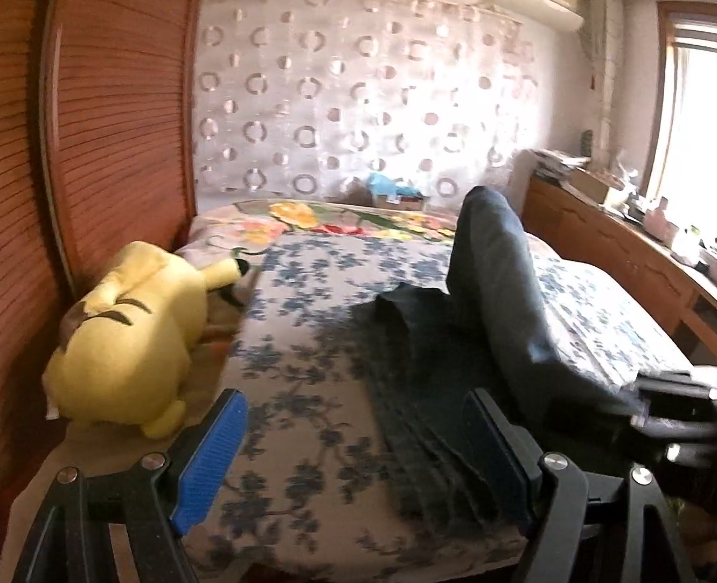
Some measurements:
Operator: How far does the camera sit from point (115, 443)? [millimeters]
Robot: 375mm
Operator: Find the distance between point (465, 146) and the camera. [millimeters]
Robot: 1973mm
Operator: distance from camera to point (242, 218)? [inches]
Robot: 43.6in
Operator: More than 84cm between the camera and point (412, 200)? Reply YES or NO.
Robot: YES
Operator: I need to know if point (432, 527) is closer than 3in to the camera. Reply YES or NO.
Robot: NO
